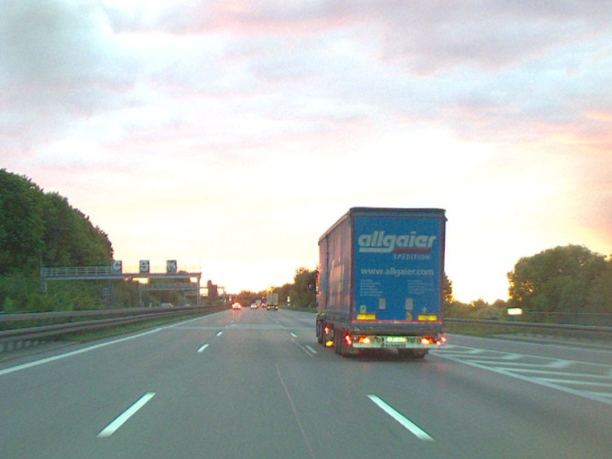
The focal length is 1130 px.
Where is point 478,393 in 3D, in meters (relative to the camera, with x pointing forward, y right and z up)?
(19.45, 2.96, -2.69)

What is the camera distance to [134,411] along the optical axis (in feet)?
51.8

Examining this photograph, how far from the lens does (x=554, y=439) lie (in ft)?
43.0

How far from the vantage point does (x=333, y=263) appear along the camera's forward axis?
37659 mm

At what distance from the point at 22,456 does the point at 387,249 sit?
19.5m

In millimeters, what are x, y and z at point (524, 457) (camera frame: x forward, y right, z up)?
(11336, 2195, -2179)

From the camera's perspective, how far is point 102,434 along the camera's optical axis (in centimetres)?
1303

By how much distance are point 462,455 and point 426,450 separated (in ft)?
1.61

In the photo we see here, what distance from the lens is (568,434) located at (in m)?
13.4

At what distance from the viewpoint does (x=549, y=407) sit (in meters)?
16.9

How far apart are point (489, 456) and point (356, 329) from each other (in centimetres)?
1827

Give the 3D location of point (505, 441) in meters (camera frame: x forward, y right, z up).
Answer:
(12.63, 2.23, -2.26)

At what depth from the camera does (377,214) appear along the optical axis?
29895 millimetres

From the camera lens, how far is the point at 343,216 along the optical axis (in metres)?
34.0

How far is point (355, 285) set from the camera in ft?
96.6

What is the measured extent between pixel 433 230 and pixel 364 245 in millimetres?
1871
